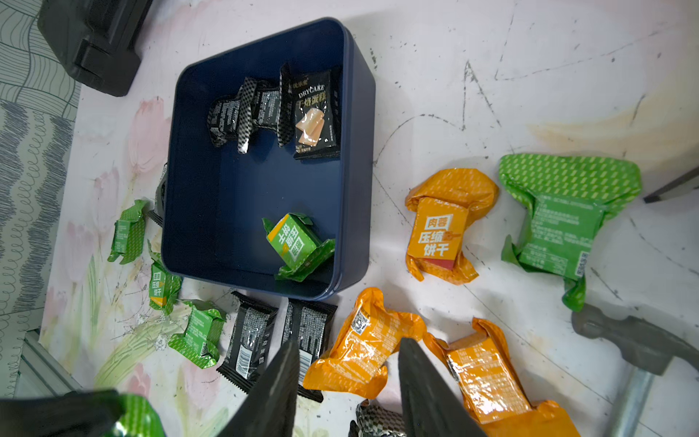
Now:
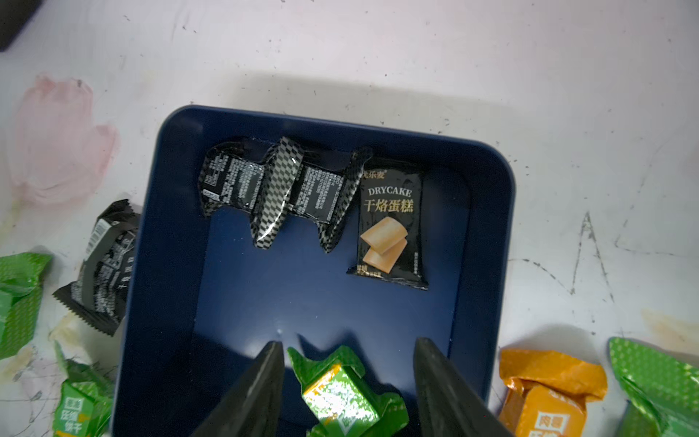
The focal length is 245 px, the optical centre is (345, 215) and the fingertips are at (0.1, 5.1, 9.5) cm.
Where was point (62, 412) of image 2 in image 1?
[152, 283]
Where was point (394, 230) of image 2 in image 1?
[315, 115]
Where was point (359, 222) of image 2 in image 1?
[296, 118]
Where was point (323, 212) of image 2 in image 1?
[273, 118]
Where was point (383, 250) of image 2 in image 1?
[310, 131]
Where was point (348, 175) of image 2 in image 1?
[283, 88]
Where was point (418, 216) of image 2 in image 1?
[329, 100]
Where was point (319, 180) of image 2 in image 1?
[269, 98]
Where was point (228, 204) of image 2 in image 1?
[223, 132]
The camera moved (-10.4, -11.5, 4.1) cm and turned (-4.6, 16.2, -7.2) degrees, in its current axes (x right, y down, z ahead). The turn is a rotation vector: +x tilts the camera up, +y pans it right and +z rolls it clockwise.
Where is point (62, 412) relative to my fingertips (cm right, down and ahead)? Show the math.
Match in image 1: (152, 283)
Lens distortion: small
Corrected for the turn = (152, 283) rotated by (4.6, -16.2, 7.2) degrees = (-1, 244)
Shift in y = 244 - 412 = -168 px
Pixels from centre = 244 - 215 = 29 px
Depth = (focal length * move down - pixels from centre * move ahead) / shift = (245 * (-11.5) - 29 * 4.1) / (-168) = (-2817.5 - 118.9) / (-168) = -2936.4 / (-168) = 17.5 cm
Right of the camera ~ -20.3 cm
Down from the camera ~ 13.2 cm
From the fingertips = (right, down, depth) - fingertips = (-20.3, 13.2, 17.5) - (0.1, 5.1, 9.5) = (-20.4, 8.1, 8.0) cm
Between the fingers? no
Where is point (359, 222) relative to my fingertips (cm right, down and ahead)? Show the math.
Match in image 1: (296, 118)
Lens distortion: small
Corrected for the turn = (296, 118) rotated by (4.6, -16.2, 7.2) degrees = (230, 72)
Shift in y = 72 - 222 = -150 px
Pixels from centre = 72 - 215 = -143 px
Depth = (focal length * move down - pixels from centre * move ahead) / shift = (245 * (-11.5) - (-143) * 4.1) / (-150) = (-2817.5 - (-586.3)) / (-150) = -2231.2 / (-150) = 14.9 cm
Right of the camera = (x - centre x) * depth / focal length = (359 - 345) * 14.9 / 245 = 0.9 cm
Down from the camera = (y - centre y) * depth / focal length = (222 - 215) * 14.9 / 245 = 0.4 cm
From the fingertips = (right, down, depth) - fingertips = (0.9, 0.4, 14.9) - (0.1, 5.1, 9.5) = (0.8, -4.7, 5.4) cm
Between the fingers? no
